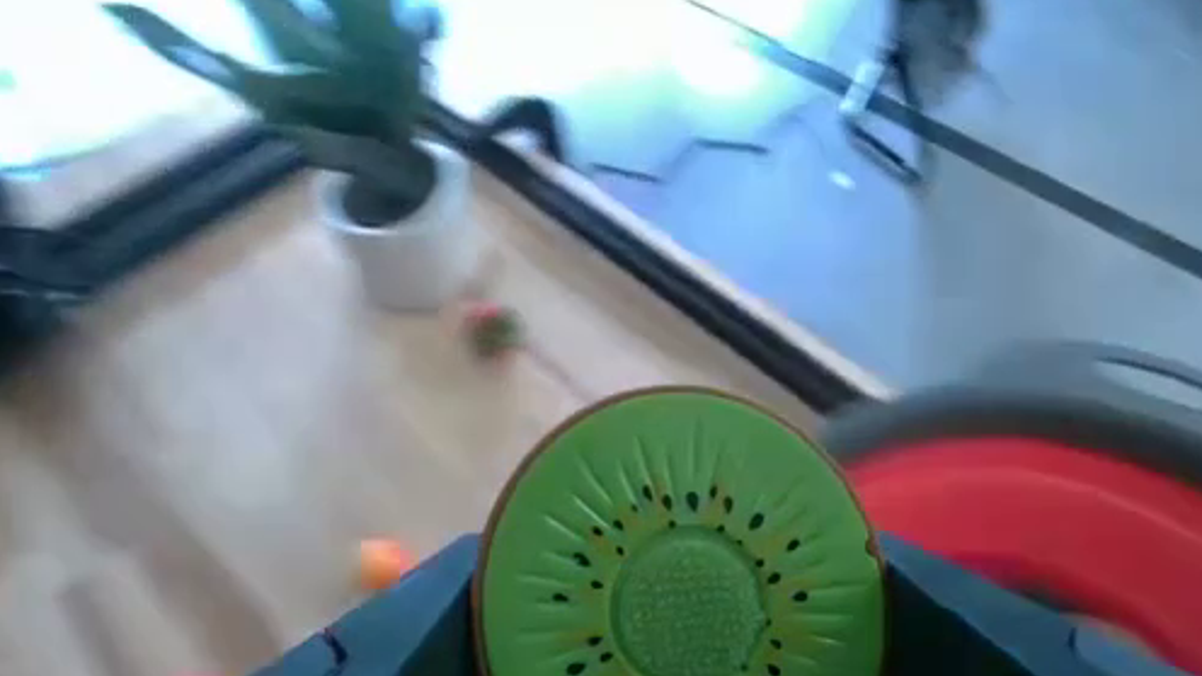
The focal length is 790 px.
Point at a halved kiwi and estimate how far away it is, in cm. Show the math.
Location: (682, 582)
Edges: (476, 615), (883, 615)
Size in pixels = 883 − 476 = 407 px
Real size ≈ 4.6 cm
Depth = focal length × real size / size in pixels = 790 × 4.6 / 407 = 8.9 cm
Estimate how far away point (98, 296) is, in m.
0.591
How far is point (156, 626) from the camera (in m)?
0.441
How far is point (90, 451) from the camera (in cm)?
51.2
